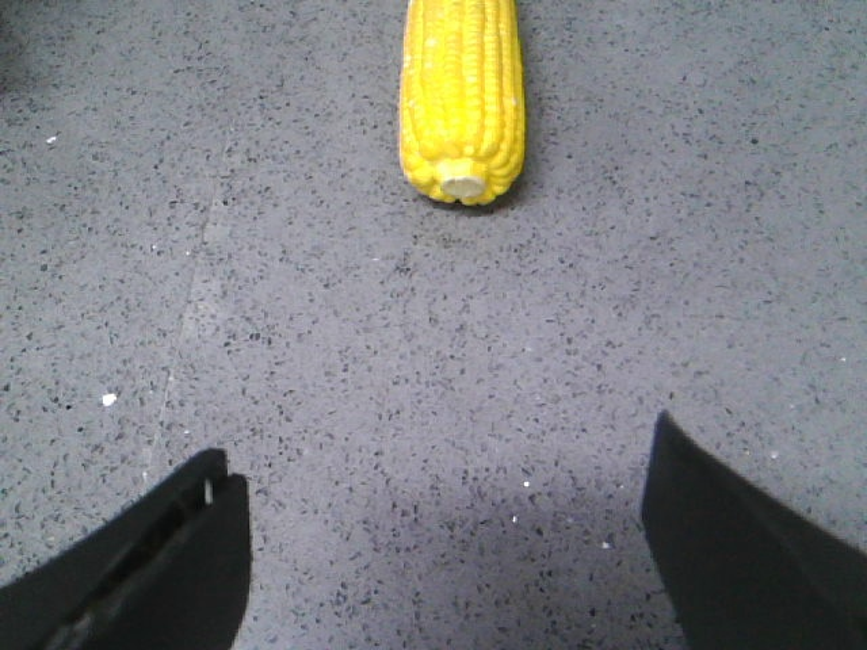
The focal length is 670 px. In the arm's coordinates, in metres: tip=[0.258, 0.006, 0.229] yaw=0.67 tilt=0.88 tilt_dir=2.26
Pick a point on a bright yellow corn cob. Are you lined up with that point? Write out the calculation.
Bright yellow corn cob: pixel (462, 80)
Where the gripper would land if it went straight down: (455, 587)
Offset right in the picture ≈ 0.009 m
Offset up in the picture ≈ 0.177 m
Picture right, in the arm's axes = (cos(yaw), sin(yaw)) = (cos(0.67), sin(0.67)) = (0.784, 0.621)
Picture up, in the arm's axes = (-sin(yaw), cos(yaw)) = (-0.621, 0.784)
Move = offset right × picture right + offset up × picture up = 0.009 × (0.784, 0.621) + 0.177 × (-0.621, 0.784) = (-0.103, 0.144) m
Target = tip + move = (0.258, 0.006) + (-0.103, 0.144) = (0.155, 0.150) m
Length of the move = √((-0.103)² + 0.144²) = 0.177 m
Lined up (within 0.02 m)? 0.177 ≥ 0.02, so no
